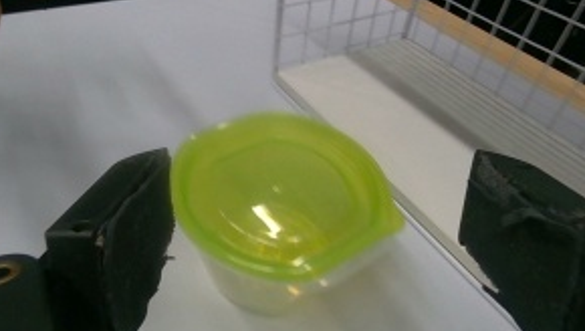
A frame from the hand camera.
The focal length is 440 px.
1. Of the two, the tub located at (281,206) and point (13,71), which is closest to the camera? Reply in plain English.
Of the two, the tub located at (281,206) and point (13,71), the one nearest the camera is the tub located at (281,206).
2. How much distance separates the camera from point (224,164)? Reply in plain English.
From the viewpoint of this photo, point (224,164) is 0.22 m away.
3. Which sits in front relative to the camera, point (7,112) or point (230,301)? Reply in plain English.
Comparing point (7,112) and point (230,301), the smaller distance from the camera belongs to point (230,301).
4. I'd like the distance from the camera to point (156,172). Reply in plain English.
Looking through the camera, point (156,172) is about 0.09 m away.
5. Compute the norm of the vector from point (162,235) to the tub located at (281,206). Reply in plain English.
A string stretched from point (162,235) to the tub located at (281,206) would measure 0.12 m.
